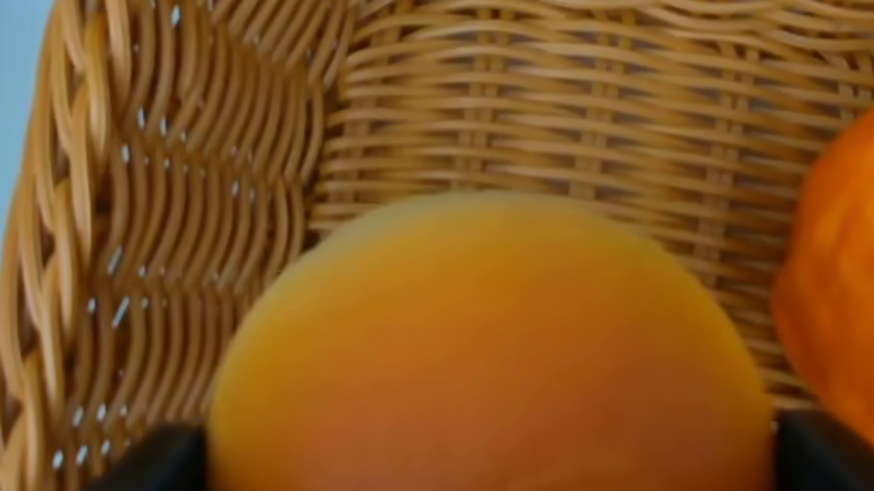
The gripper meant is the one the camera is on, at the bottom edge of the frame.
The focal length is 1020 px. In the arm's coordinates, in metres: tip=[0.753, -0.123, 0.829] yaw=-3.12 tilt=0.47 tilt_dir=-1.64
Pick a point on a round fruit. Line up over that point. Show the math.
Round fruit: pixel (550, 408)
Where the gripper would land: (496, 475)
Error right in the image ≈ 0.004 m
Error up in the image ≈ 0.010 m
Image right, in the arm's axes = (cos(yaw), sin(yaw)) = (cos(-3.12), sin(-3.12)) = (-1.000, -0.022)
Image up, in the arm's axes = (-sin(yaw), cos(yaw)) = (0.022, -1.000)
Move = error right × image right + error up × image up = 0.004 × (-1.000, -0.022) + 0.010 × (0.022, -1.000) = (-0.004, -0.010) m
Goal = tip + move = (0.753, -0.123) + (-0.004, -0.010) = (0.749, -0.133) m
Length of the move = √((-0.004)² + (-0.010)²) = 0.011 m
Already lined up (within 0.02 m)? 0.011 < 0.02, so yes
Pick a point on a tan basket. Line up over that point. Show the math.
Tan basket: pixel (624, 4)
Where the gripper would land: (496, 475)
Error right in the image ≈ 0.042 m
Error up in the image ≈ 0.091 m
Image right, in the arm's axes = (cos(yaw), sin(yaw)) = (cos(-3.12), sin(-3.12)) = (-1.000, -0.022)
Image up, in the arm's axes = (-sin(yaw), cos(yaw)) = (0.022, -1.000)
Move = error right × image right + error up × image up = 0.042 × (-1.000, -0.022) + 0.091 × (0.022, -1.000) = (-0.040, -0.092) m
Goal = tip + move = (0.753, -0.123) + (-0.040, -0.092) = (0.713, -0.215) m
Length of the move = √((-0.040)² + (-0.092)²) = 0.100 m
Already lined up (within 0.02 m)? 0.100 ≥ 0.02, so no
